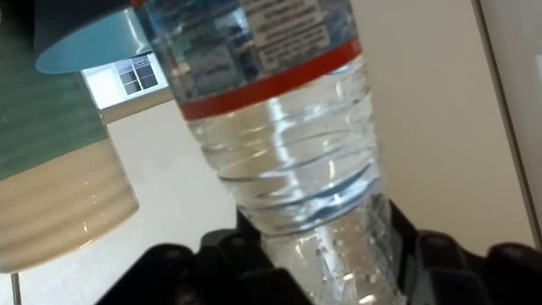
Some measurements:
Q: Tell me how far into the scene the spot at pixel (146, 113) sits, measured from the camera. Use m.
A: 1.055 m
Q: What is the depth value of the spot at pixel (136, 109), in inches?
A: 41.0 in
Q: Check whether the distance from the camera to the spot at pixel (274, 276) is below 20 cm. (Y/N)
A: Y
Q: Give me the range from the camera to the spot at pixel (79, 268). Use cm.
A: 91.6 cm
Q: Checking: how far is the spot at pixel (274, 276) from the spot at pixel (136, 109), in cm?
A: 100.8 cm
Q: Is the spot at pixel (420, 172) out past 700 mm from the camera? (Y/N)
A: Y
